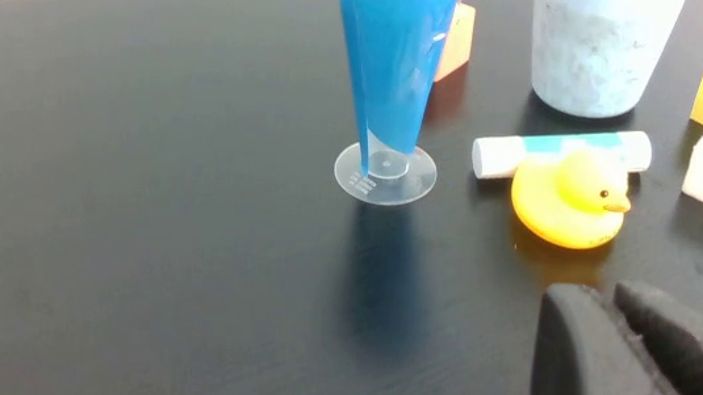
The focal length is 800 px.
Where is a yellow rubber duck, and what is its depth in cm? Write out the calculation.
Pixel: (573, 202)
Endpoints: (515, 205), (626, 195)
Apparent size = √((626 - 515)² + (205 - 195)²) = 111 px
True size ≈ 4.8 cm
Depth = focal length × true size / apparent size = 800 × 4.8 / 111 = 34.6 cm
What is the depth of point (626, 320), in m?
0.100
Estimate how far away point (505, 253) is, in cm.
36.3
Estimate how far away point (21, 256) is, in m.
0.362
